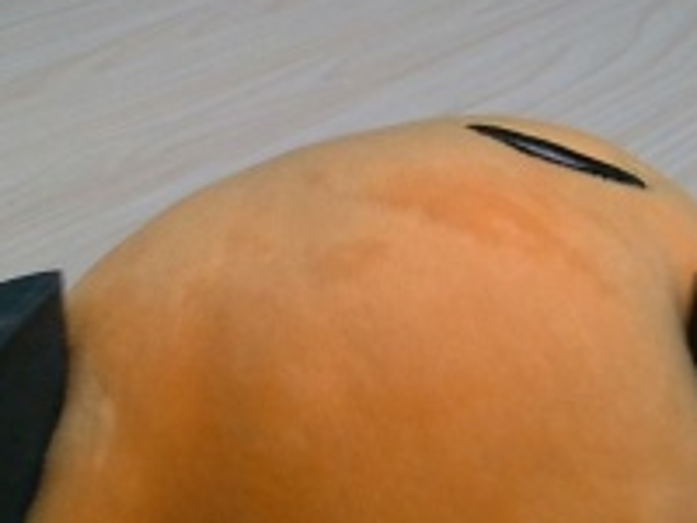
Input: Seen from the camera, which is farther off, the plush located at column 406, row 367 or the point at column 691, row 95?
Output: The point at column 691, row 95
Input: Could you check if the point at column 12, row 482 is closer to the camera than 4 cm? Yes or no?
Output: No
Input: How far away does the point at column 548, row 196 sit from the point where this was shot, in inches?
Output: 3.7 in
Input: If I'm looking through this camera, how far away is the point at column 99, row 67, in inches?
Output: 12.7 in
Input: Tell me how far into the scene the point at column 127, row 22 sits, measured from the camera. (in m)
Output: 0.356 m
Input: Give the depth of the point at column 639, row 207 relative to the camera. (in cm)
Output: 10.2 cm
